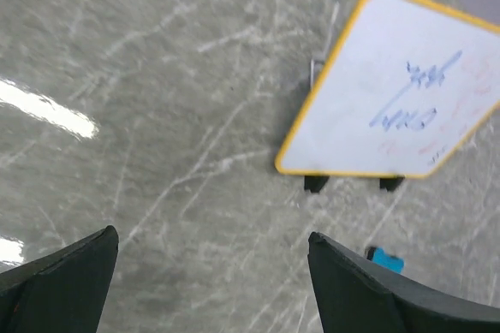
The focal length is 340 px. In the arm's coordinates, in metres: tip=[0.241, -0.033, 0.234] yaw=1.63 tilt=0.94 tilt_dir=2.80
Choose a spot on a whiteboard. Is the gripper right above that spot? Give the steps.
Whiteboard: pixel (398, 97)
Spot straight below the gripper: (119, 206)
Offset right in the image ≈ 0.286 m
Offset up in the image ≈ 0.124 m
Image right, in the arm's axes = (cos(yaw), sin(yaw)) = (cos(1.63), sin(1.63)) = (-0.059, 0.998)
Image up, in the arm's axes = (-sin(yaw), cos(yaw)) = (-0.998, -0.059)
Move = offset right * image right + offset up * image up = 0.286 * (-0.059, 0.998) + 0.124 * (-0.998, -0.059) = (-0.141, 0.278) m
Target = tip + move = (0.241, -0.033) + (-0.141, 0.278) = (0.100, 0.245) m
Distance to move = sqrt((-0.141)^2 + 0.278^2) = 0.312 m
Lined up (within 0.02 m)? 0.312 >= 0.02, so no
